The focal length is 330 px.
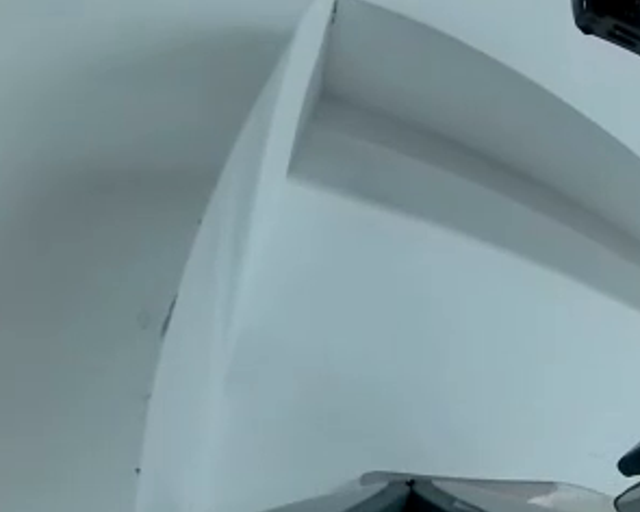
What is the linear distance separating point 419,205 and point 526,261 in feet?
0.615

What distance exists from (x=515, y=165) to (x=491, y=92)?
0.499 feet

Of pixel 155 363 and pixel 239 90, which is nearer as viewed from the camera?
pixel 155 363

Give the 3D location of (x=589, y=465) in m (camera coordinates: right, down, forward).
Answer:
(0.420, 0.326, 0.337)

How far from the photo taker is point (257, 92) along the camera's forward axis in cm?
23.4

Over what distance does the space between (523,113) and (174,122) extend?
39.9cm

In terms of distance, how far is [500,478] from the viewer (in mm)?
327

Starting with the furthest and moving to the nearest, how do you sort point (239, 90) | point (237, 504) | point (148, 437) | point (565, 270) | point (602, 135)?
point (565, 270) → point (602, 135) → point (237, 504) → point (239, 90) → point (148, 437)

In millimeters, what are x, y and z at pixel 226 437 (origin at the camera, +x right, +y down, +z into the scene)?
(-110, 191, 327)

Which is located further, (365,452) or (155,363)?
(365,452)

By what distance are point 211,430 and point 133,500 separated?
0.184 meters

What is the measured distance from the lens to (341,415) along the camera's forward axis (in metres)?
0.345

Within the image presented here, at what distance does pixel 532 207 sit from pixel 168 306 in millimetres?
519

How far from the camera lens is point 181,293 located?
0.190m

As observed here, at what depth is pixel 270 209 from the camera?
40.1cm

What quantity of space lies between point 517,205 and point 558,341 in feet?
0.747

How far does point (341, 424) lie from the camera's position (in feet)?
1.121

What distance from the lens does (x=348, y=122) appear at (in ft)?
1.526

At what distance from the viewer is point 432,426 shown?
347 millimetres

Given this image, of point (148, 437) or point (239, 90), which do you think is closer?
point (148, 437)

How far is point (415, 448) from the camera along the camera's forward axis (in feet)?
1.107

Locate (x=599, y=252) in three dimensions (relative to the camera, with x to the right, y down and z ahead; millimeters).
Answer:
(493, -28, 459)

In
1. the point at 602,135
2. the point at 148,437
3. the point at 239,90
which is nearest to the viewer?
the point at 148,437
